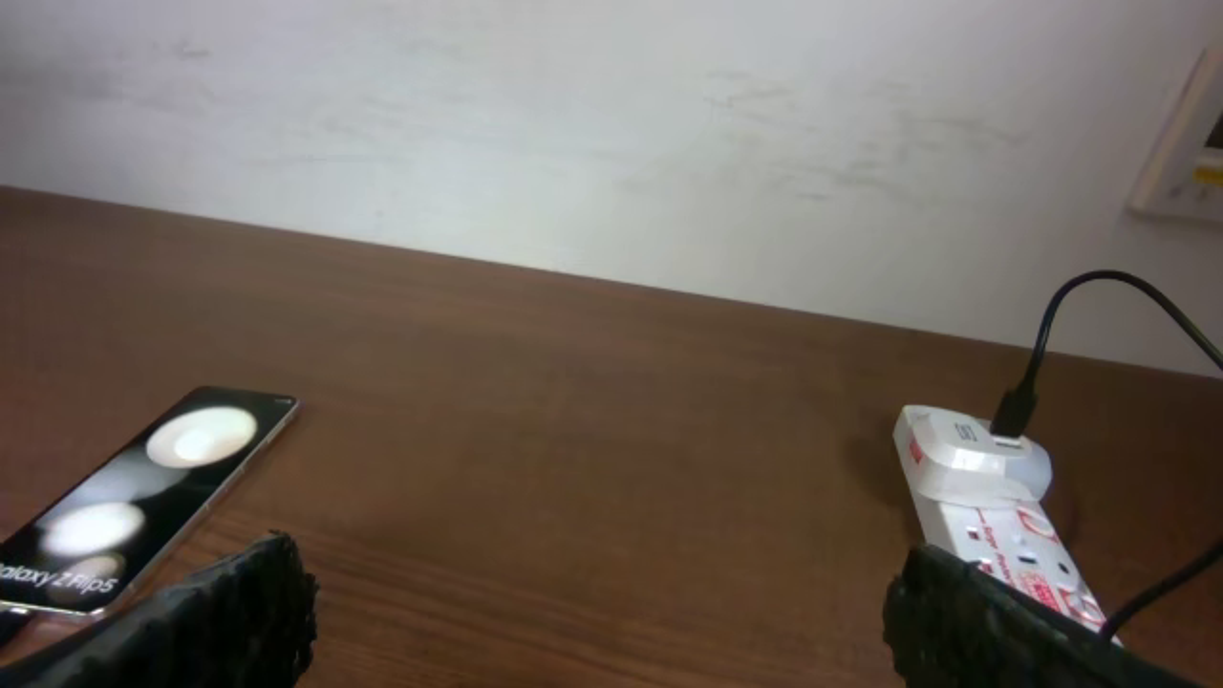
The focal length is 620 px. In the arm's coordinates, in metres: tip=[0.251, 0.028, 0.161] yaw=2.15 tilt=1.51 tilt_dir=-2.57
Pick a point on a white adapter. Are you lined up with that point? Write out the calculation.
White adapter: pixel (979, 476)
Where the gripper would land, going straight down: below the image
Gap right in the image ≈ 0.209 m
Gap up in the image ≈ 0.190 m
Image right, in the arm's axes = (cos(yaw), sin(yaw)) = (cos(2.15), sin(2.15)) = (-0.547, 0.837)
Image up, in the arm's axes = (-sin(yaw), cos(yaw)) = (-0.837, -0.547)
Move = gap right · image right + gap up · image up = 0.209 · (-0.547, 0.837) + 0.190 · (-0.837, -0.547) = (-0.273, 0.071) m
Target = tip + move = (0.251, 0.028) + (-0.273, 0.071) = (-0.022, 0.099) m
Length of the move = √((-0.273)² + 0.071²) = 0.282 m
Lined up (within 0.02 m)? 0.282 ≥ 0.02, so no
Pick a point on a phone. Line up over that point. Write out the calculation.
Phone: pixel (79, 555)
Where the gripper would land, going straight down: below the image
Gap right in the image ≈ -0.232 m
Gap up in the image ≈ 0.136 m
Image right, in the arm's axes = (cos(yaw), sin(yaw)) = (cos(2.15), sin(2.15)) = (-0.547, 0.837)
Image up, in the arm's axes = (-sin(yaw), cos(yaw)) = (-0.837, -0.547)
Move = gap right · image right + gap up · image up = -0.232 · (-0.547, 0.837) + 0.136 · (-0.837, -0.547) = (0.013, -0.269) m
Target = tip + move = (0.251, 0.028) + (0.013, -0.269) = (0.264, -0.241) m
Length of the move = √(0.013² + (-0.269)²) = 0.269 m
Lined up already (within 0.02 m)? 0.269 ≥ 0.02, so no
